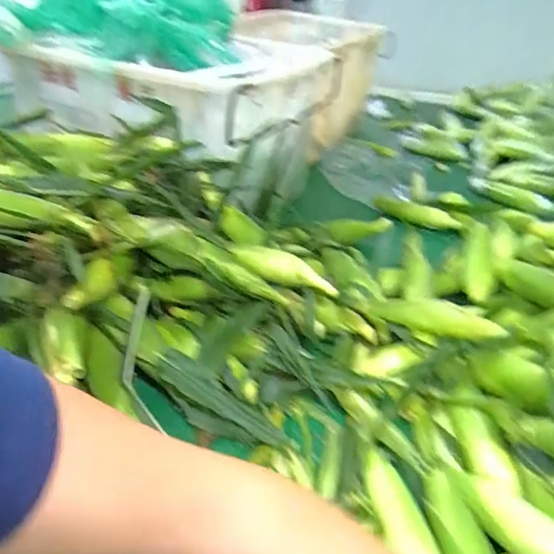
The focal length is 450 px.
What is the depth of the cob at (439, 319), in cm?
70.8
